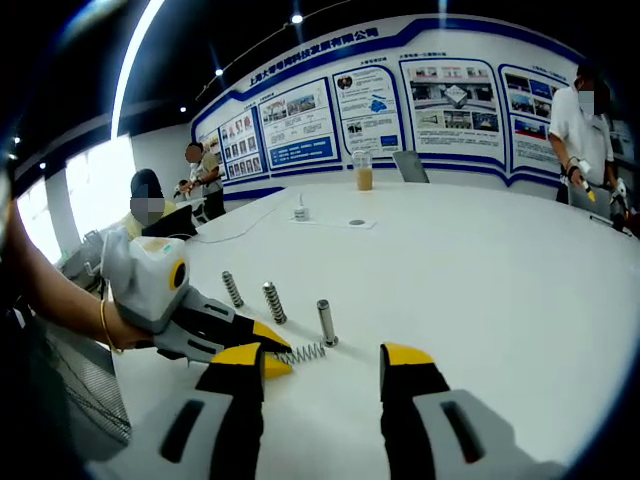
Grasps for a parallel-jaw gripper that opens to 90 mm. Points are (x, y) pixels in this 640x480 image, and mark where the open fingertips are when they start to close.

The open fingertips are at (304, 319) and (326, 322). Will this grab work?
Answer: No

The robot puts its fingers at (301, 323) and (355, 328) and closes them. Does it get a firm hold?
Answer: Yes

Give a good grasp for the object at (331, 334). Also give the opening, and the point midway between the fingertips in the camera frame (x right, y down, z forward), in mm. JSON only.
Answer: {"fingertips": [[310, 338], [340, 312]], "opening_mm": 44, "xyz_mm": [2, 78, 201]}

